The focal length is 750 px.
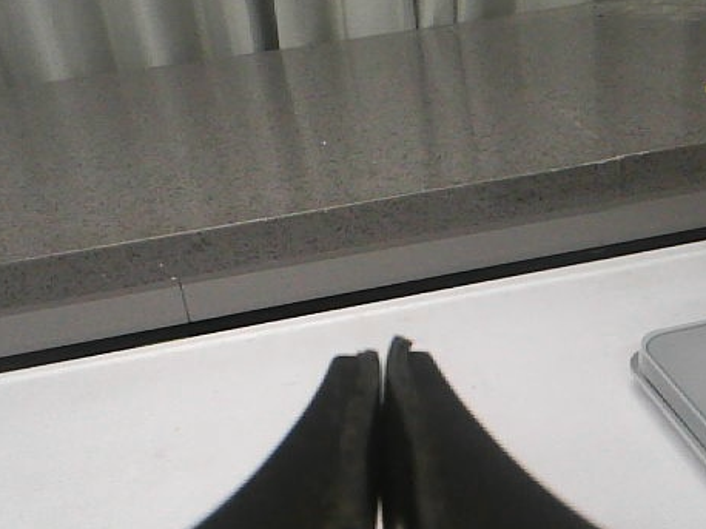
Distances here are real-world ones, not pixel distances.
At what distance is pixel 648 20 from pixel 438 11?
1.017 ft

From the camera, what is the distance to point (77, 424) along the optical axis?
0.56 metres

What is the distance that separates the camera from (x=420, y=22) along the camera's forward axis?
116.5 cm

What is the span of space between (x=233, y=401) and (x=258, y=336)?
0.08 metres

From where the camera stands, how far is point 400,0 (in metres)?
1.13

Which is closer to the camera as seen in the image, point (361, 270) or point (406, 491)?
point (406, 491)

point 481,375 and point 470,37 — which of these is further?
point 470,37

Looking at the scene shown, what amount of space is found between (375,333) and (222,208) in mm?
162

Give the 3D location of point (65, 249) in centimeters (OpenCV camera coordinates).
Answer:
(-22.2, -1.2, 59.7)

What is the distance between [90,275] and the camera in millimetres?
601

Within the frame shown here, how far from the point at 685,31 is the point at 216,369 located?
28.82 inches

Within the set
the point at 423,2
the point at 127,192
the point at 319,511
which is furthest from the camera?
the point at 423,2

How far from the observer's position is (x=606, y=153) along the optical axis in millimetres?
621

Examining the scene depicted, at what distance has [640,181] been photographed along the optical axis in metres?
0.63

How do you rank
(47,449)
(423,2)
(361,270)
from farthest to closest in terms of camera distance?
(423,2)
(361,270)
(47,449)

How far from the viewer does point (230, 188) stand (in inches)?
26.08

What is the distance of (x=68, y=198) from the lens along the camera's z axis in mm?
691

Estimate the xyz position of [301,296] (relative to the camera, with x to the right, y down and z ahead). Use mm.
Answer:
(-43, 27, 641)

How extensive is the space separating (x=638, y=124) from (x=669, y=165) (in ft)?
0.22

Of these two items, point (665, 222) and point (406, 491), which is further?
point (665, 222)

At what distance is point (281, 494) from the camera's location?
0.08 m

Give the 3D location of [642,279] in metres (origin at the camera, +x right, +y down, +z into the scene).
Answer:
(0.241, 0.013, 0.625)

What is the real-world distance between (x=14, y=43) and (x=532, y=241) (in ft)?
2.77
